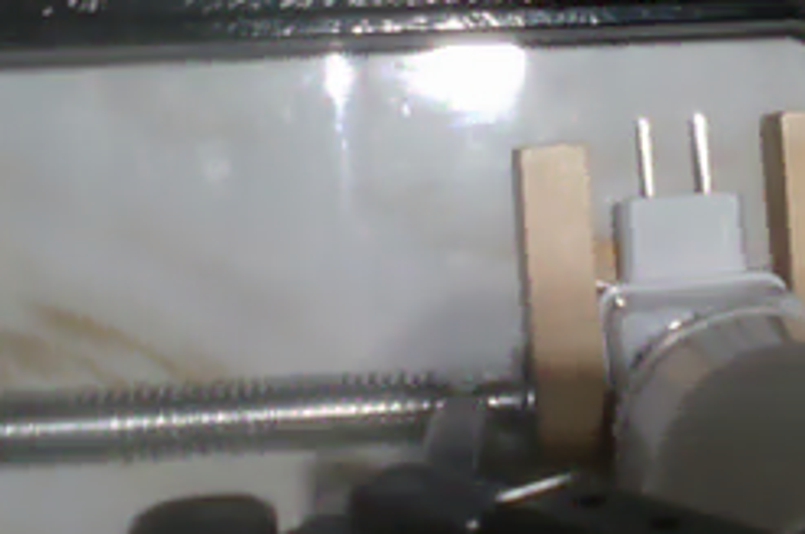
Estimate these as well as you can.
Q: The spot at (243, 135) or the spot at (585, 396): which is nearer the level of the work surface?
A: spot at (243, 135)
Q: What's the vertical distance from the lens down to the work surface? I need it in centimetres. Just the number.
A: 33
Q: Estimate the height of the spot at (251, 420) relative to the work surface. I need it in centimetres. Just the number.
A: 2
